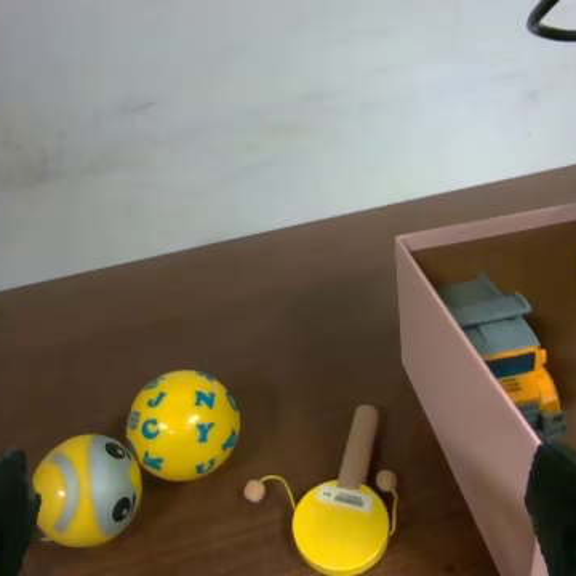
how much to nudge the hand left or right for the wooden handle at (365, 423)
Answer in a sentence.

Seen from the wrist camera, the wooden handle at (365, 423) is offset from the fingertips by 4.8 cm right.

Could you estimate how far the ball at (183, 416) is from the camera? Answer in a sentence.

Along the camera's viewing axis, the ball at (183, 416) is 28.1 cm out.

What lateral offset separates the ball at (183, 416) from the gripper's fingertips? Answer in a sentence.

The TCP must translate sideways to align with the ball at (183, 416), by 5.6 cm left.

